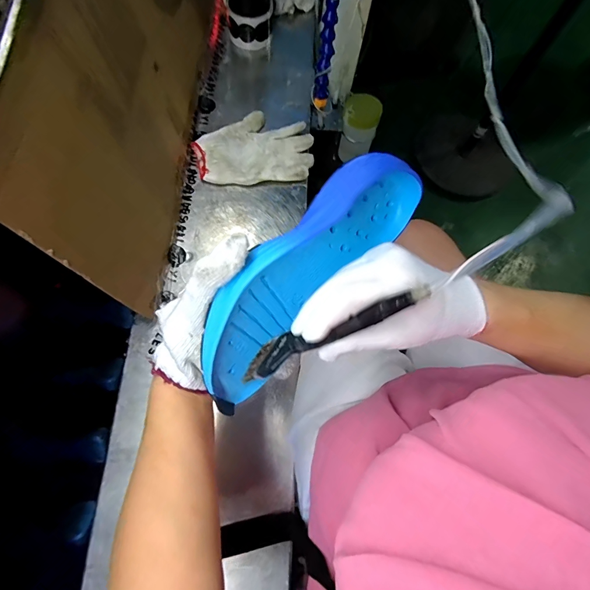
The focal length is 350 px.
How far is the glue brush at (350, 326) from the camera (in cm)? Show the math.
Opposite edges: (244, 377), (427, 287)
Actual span parallel to the image plane ~ 15.0 cm
Apparent span = sqrt((427 - 244)**2 + (377 - 287)**2) = 204 px
Distance = focal length * actual span / apparent span = 350 * 15.0 / 204 = 25.7 cm
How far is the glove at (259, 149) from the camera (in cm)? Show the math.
Opposite edges: (192, 149), (314, 139)
Actual span parallel to the image plane ~ 20.7 cm
Apparent span = sqrt((314 - 192)**2 + (149 - 139)**2) = 122 px
Distance = focal length * actual span / apparent span = 350 * 20.7 / 122 = 59.4 cm
